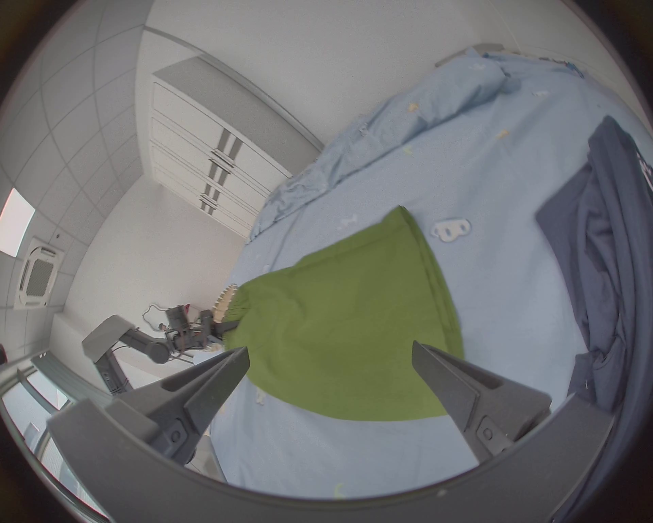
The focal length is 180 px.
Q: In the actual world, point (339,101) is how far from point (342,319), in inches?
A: Around 62.4in, point to point.
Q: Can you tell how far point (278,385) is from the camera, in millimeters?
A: Somewhere near 229mm.
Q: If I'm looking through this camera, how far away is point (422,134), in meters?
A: It's about 0.345m away.
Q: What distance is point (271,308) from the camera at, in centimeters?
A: Around 37.5cm.
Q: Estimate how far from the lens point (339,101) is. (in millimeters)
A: 1084mm, roughly.
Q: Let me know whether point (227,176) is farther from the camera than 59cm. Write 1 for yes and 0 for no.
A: 1
